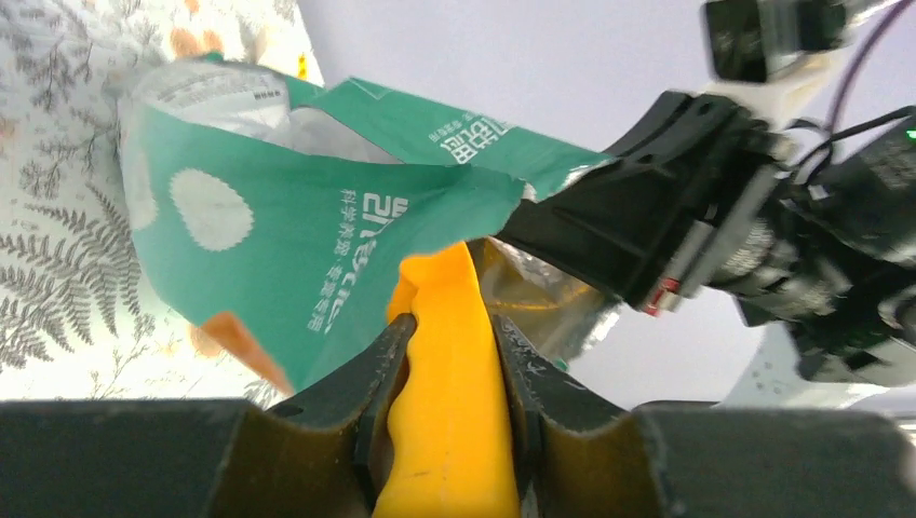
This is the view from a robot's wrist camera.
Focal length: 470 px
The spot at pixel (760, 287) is 418 mm above the table.
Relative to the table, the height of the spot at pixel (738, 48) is 418 mm.
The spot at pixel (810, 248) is 444 mm above the table.
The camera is 335 mm above the table.
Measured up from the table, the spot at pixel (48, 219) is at 0 mm.
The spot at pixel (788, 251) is 430 mm above the table.
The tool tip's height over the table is 289 mm.
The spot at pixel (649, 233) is 362 mm above the table.
